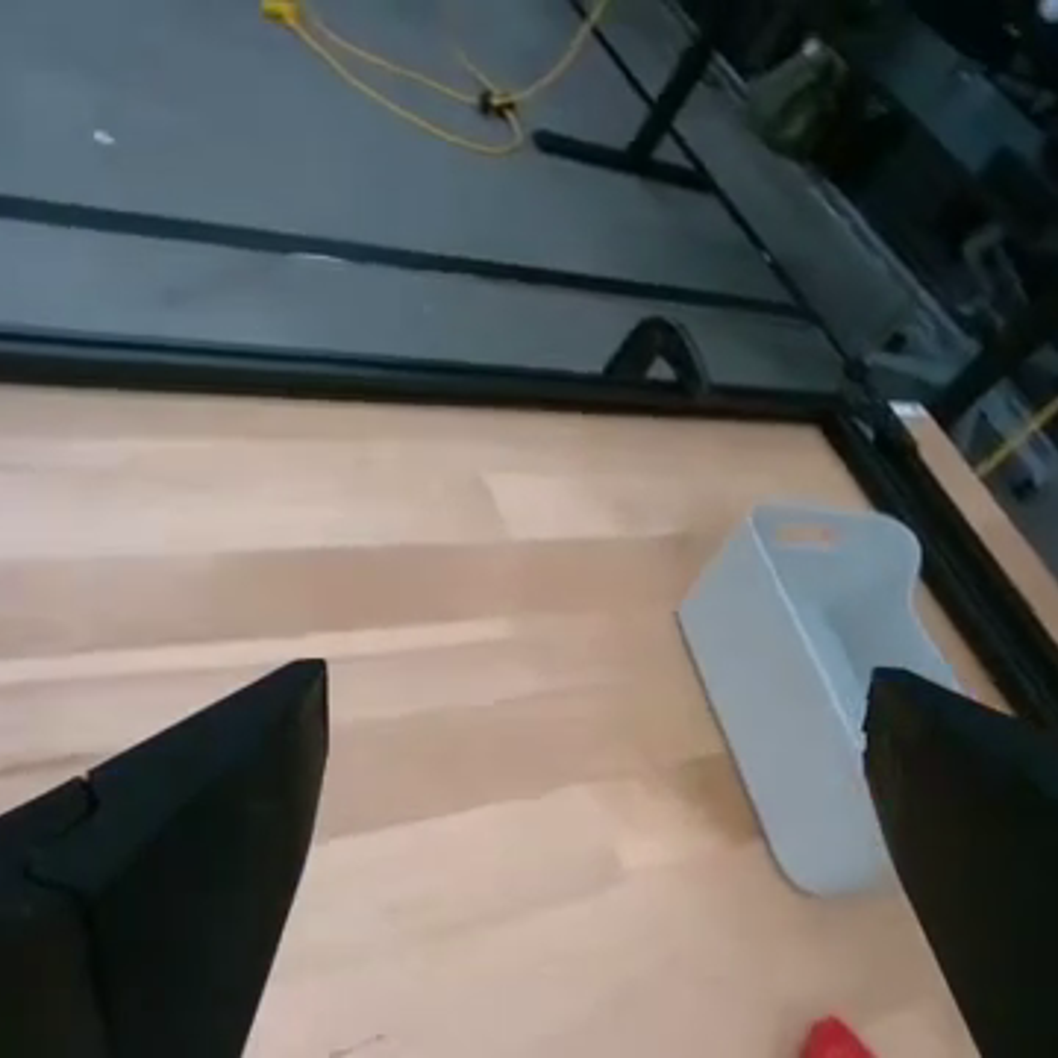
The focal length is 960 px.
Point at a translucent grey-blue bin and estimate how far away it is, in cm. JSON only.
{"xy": [818, 692], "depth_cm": 44.6}
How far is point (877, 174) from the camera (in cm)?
347.6
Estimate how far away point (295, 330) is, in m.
1.87
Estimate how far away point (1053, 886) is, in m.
0.07
